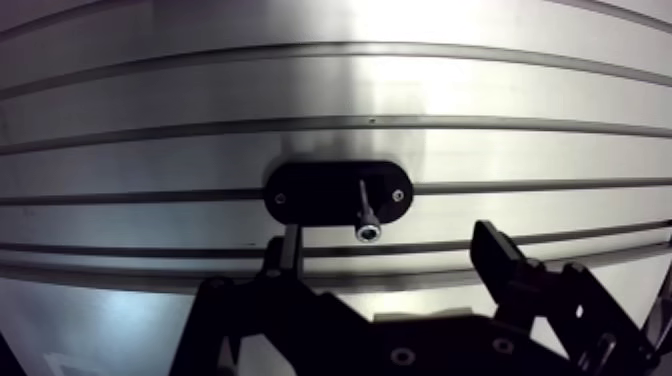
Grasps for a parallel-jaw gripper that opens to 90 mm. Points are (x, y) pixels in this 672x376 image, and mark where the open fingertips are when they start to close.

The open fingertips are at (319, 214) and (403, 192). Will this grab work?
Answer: Yes

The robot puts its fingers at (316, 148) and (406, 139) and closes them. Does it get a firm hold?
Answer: No

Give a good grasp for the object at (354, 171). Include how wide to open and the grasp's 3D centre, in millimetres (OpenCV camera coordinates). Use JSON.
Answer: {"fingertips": [[378, 159], [384, 248]], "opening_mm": 66, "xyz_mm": [40, 10, 252]}

